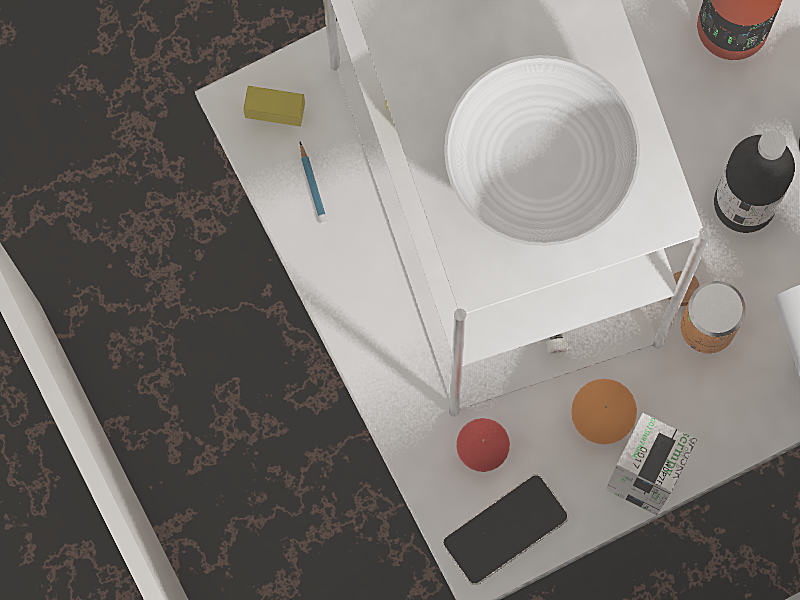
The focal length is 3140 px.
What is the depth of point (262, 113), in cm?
375.5
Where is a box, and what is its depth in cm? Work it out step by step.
Location: (650, 464)
Edges: (623, 451), (678, 477)
Size in pixels = √((678 − 623)² + (477 − 451)²) = 61 px
True size ≈ 6.8 cm
Distance = focal length × true size ÷ size in pixels = 3140 × 6.8 ÷ 61 = 350.0 cm
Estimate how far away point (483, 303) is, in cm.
310.2
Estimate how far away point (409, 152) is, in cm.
313.1
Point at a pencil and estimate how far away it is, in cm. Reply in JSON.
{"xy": [313, 186], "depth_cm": 376.8}
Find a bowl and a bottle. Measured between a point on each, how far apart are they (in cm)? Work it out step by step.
Bowl: at (542, 150), depth ≈ 312.7 cm
Bottle: at (754, 182), depth ≈ 355.7 cm
Offset across the image ≈ 26.1 cm
Depth offset = 355.7 − 312.7 = 43.0 cm
Total distance = √(offset across the image² + depth offset²) = √(26.1² + 43.0²) = 50.3 cm
